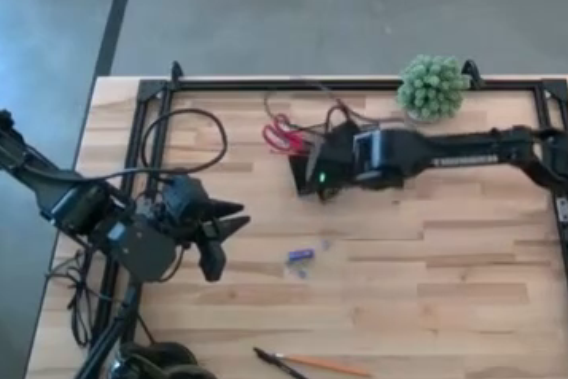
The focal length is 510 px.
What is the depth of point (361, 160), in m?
0.773
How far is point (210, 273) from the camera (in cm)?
68.6
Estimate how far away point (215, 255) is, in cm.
68.0
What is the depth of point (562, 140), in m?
0.722
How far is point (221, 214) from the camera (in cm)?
78.7
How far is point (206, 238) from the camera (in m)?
0.709
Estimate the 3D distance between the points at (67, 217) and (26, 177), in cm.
9.1
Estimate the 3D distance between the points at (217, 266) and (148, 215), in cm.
11.8
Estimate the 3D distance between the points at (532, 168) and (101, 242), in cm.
57.4
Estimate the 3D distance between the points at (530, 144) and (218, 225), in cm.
44.9
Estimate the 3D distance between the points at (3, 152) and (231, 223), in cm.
31.4
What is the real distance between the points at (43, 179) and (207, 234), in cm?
22.0
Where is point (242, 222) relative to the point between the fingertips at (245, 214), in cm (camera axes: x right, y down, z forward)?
-0.1, 1.0, -1.9
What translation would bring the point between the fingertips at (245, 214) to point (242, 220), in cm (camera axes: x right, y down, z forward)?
-0.1, 0.7, -2.2
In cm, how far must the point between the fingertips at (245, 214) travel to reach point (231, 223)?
4.4
